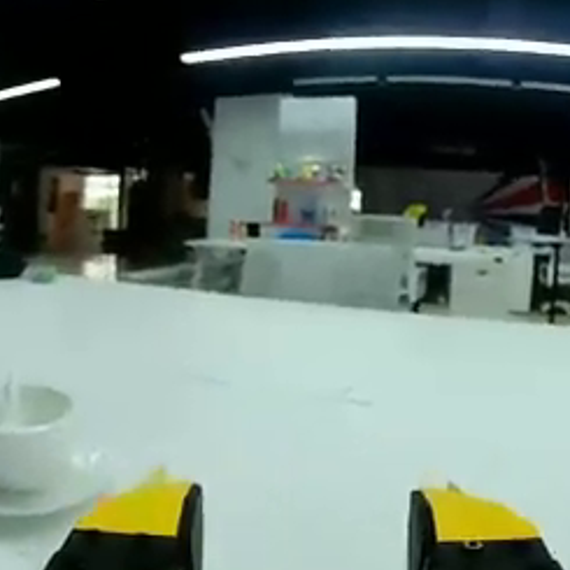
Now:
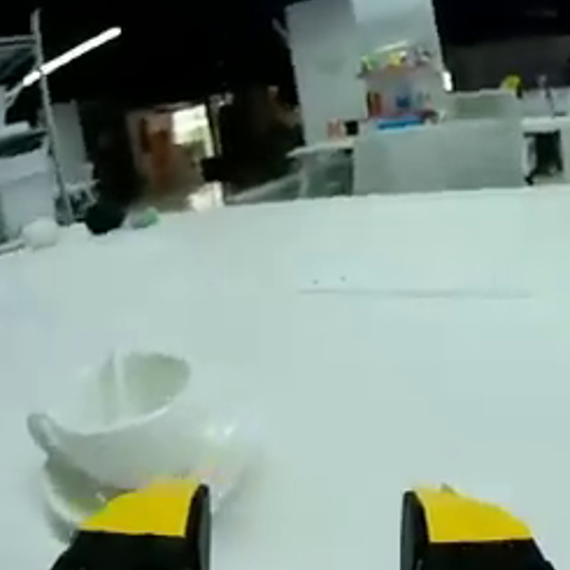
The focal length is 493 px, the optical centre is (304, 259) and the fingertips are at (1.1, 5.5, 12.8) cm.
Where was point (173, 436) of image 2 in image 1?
[47, 452]
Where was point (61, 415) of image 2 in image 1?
out of view
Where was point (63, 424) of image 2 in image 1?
out of view
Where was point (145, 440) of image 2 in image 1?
[24, 449]
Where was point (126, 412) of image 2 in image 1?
[14, 423]
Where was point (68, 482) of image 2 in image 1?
out of view
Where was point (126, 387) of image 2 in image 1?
[20, 406]
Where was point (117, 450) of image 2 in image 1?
[4, 453]
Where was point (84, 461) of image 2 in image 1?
out of view
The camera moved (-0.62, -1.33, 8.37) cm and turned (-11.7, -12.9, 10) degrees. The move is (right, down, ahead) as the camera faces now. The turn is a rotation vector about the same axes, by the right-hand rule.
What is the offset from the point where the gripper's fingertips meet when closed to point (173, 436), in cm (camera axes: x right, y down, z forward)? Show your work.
Match in image 1: (47, 452)
Lens distortion: too large to triangulate
Depth by eye ≈ 25.5 cm
Right of the camera ≈ -7.3 cm
Down from the camera ≈ 9.8 cm
Offset = (right, down, depth) − fingertips = (-7.3, 9.8, 25.5) − (1.1, 5.5, 12.8) = (-8.4, 4.3, 12.7) cm
Is that point where the fingertips would close? no
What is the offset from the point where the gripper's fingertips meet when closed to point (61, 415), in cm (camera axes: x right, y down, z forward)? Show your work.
Match in image 1: out of view, so can't triangulate
Depth by eye ≈ 26.5 cm
Right of the camera ≈ -14.8 cm
Down from the camera ≈ 9.5 cm
Offset = (right, down, depth) − fingertips = (-14.8, 9.5, 26.5) − (1.1, 5.5, 12.8) = (-15.9, 4.0, 13.7) cm
Is that point where the fingertips would close? no
